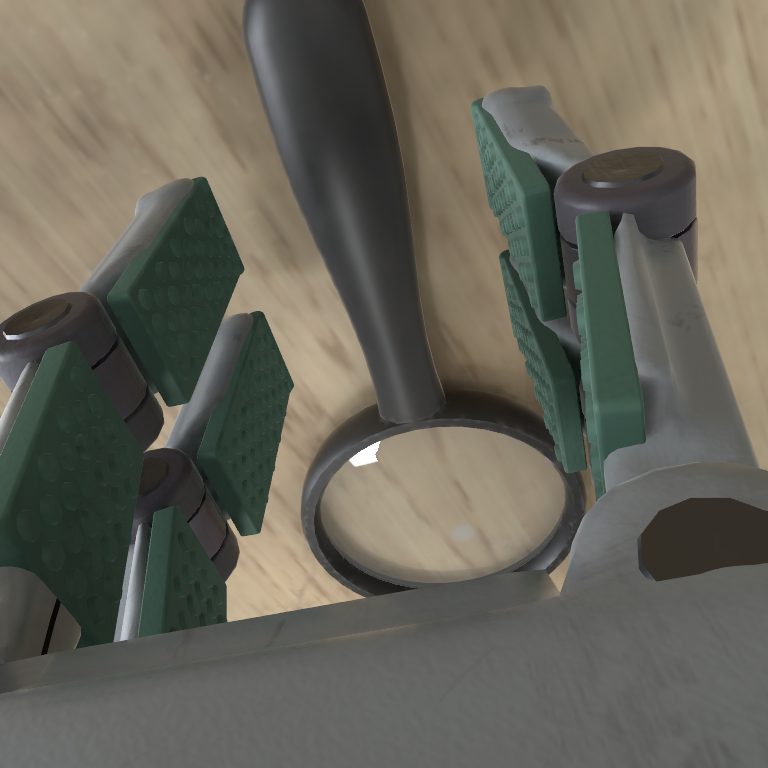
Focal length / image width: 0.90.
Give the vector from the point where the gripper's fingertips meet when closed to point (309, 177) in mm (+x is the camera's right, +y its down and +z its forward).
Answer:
(-13, -27, 14)

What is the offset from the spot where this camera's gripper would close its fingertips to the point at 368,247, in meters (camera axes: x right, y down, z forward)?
(-0.001, -0.014, 0.023)

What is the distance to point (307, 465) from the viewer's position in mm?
210

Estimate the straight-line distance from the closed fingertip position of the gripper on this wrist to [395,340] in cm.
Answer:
4.0

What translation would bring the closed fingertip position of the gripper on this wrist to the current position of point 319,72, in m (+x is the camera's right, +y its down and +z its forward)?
(-0.009, -0.042, 0.001)

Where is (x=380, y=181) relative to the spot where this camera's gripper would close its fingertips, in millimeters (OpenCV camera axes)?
(2, -26, 15)

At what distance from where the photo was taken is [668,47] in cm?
14.3

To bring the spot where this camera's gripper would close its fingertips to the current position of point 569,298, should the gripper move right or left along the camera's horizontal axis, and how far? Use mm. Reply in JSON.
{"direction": "right", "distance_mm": 27}

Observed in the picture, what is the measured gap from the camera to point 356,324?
16.7cm

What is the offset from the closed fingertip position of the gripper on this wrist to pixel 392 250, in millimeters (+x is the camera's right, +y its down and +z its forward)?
(4, -14, 25)

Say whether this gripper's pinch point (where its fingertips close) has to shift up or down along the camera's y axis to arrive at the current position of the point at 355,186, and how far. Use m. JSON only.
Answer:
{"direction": "up", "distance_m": 0.025}

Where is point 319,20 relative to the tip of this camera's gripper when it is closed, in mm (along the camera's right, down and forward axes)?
(-9, -50, -3)

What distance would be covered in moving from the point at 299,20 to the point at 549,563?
0.542 feet

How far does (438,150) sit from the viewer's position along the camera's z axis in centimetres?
15.6

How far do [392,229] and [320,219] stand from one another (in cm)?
1.5

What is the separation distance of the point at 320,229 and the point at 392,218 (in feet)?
0.051

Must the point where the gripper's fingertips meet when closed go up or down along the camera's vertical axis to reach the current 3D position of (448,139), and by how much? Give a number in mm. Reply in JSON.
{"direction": "up", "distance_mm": 39}

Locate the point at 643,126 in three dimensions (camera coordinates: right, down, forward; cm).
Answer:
(5.7, -5.6, 15.3)

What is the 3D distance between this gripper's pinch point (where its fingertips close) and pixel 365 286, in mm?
30

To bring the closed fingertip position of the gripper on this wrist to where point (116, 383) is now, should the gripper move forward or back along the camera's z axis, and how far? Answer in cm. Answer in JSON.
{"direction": "back", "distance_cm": 3.3}
